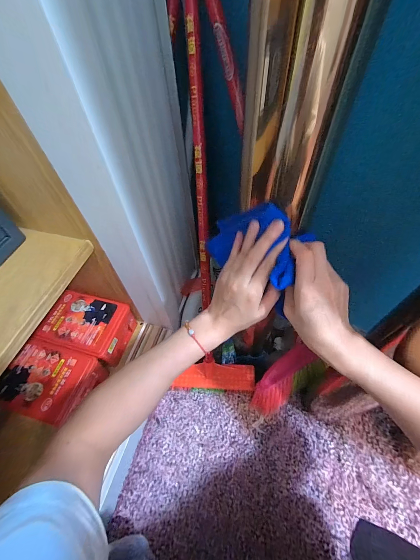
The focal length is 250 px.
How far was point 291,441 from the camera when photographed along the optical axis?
0.584 meters

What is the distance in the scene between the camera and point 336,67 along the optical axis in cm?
19.5

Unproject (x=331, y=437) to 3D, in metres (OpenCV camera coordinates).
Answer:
(0.290, 0.375, 0.585)

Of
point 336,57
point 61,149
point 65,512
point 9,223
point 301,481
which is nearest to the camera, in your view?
point 336,57

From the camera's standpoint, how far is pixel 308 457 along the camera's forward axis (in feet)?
1.854

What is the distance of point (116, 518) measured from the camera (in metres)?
0.516

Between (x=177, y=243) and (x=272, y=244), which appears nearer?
(x=272, y=244)

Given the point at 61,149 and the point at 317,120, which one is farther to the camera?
the point at 61,149

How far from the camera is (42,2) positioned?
0.608 ft

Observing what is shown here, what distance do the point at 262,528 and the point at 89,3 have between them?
84.6cm

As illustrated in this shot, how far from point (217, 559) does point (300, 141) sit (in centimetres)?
72.3

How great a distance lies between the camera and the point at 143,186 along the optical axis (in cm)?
40.2

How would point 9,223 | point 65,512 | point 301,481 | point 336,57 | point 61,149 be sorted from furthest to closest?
point 301,481 → point 9,223 → point 61,149 → point 65,512 → point 336,57

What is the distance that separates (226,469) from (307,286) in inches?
20.33

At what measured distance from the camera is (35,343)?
0.540m

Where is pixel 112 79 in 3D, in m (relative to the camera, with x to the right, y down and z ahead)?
(-0.113, -0.232, 0.284)

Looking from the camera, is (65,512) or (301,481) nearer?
(65,512)

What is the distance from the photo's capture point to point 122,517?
520 mm

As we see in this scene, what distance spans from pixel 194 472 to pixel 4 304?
0.527m

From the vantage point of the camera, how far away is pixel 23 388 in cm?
48.4

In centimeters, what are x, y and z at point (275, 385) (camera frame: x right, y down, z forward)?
(15.6, 25.1, 58.5)

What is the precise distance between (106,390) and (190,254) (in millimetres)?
429

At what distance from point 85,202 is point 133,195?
2.68 inches
